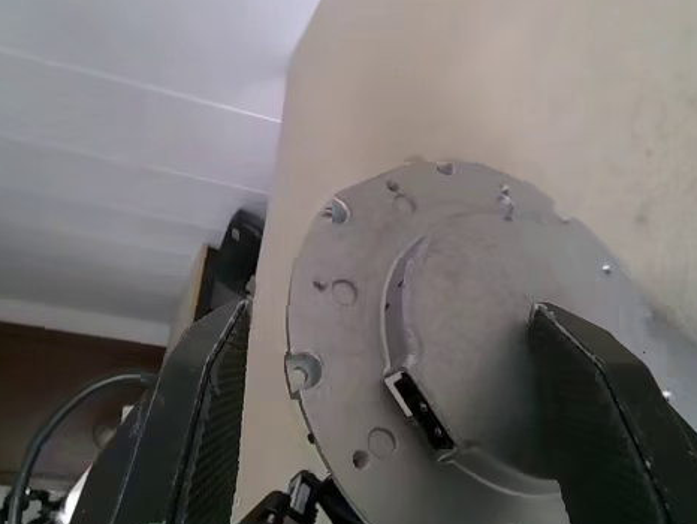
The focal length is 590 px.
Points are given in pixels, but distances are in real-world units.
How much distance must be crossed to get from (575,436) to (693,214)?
10.2 centimetres

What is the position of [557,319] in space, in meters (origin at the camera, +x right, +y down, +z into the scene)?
(0.034, 0.009, 0.100)

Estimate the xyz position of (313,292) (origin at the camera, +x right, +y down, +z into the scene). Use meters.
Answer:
(-0.006, 0.005, 0.100)

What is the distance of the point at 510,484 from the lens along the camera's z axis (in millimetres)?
96

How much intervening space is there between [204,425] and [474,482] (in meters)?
0.045

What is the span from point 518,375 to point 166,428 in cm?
6.0

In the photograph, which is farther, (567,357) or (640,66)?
(640,66)

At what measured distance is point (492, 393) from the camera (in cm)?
9.8

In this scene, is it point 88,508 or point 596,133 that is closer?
point 88,508

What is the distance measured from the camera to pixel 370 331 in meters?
0.097

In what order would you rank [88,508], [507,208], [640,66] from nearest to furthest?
[88,508] < [507,208] < [640,66]

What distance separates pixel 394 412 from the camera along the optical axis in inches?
3.64

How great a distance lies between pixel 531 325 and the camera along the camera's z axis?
0.108 m

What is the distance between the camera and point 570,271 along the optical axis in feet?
0.416

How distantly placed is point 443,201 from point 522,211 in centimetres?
2.0

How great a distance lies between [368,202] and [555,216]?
48 millimetres

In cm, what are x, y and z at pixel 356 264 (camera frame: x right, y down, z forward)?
(0.1, 0.0, 10.4)

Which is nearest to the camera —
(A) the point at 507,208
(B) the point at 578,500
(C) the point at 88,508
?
(C) the point at 88,508

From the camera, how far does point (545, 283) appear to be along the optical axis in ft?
0.389

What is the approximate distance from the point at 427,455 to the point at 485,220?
50mm

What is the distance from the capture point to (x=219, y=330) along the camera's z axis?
0.306 feet

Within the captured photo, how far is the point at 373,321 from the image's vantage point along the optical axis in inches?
3.86

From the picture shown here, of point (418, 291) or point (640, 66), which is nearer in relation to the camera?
point (418, 291)
